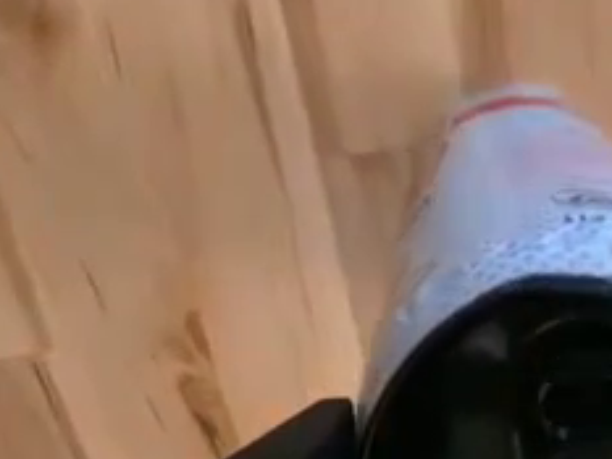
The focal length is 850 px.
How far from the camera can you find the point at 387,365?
0.10m

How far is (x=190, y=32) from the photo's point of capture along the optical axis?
0.25 meters

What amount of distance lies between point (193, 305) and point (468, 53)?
0.360ft

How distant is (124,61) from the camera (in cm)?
25.2

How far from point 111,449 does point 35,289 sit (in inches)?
2.17

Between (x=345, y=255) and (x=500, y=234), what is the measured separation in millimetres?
146

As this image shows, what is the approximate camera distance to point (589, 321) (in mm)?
94

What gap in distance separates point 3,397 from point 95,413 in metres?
0.03

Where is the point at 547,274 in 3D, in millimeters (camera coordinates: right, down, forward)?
(27, 5, 94)

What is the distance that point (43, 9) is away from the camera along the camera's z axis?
0.25 metres

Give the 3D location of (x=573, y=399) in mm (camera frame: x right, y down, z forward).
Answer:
(31, 20, 94)

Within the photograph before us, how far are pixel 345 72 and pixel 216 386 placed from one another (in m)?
0.10

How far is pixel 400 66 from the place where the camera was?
0.783 ft

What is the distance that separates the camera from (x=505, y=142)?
0.17 meters

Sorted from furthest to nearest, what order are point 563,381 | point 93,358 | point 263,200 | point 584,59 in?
point 93,358
point 263,200
point 584,59
point 563,381

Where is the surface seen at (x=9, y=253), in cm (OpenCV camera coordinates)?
(-8.1, 0.8, 27.3)

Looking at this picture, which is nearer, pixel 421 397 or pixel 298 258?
pixel 421 397

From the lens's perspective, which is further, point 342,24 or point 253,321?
point 253,321

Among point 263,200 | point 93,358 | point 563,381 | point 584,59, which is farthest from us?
point 93,358

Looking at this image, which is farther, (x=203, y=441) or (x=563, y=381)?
(x=203, y=441)

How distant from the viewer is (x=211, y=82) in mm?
249

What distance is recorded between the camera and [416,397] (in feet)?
0.32

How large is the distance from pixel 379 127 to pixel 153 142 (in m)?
0.06
